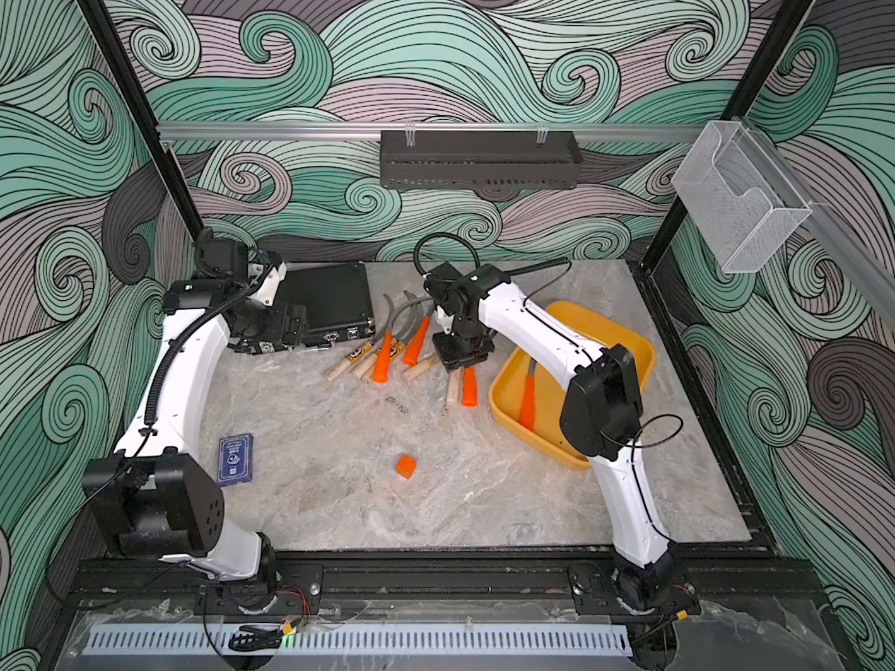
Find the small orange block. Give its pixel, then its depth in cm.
(404, 466), 86.0 cm
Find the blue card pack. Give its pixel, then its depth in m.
(234, 451), 0.882 m
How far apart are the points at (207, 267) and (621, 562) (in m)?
0.722
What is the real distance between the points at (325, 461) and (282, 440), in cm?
10.1
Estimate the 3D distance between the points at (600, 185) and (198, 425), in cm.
100.3
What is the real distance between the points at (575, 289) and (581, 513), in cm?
56.1
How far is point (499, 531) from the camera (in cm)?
81.2
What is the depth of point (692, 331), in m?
1.102
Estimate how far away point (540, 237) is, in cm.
122.6
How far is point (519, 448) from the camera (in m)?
0.909
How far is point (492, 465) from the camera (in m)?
0.890
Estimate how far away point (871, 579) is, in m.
0.679
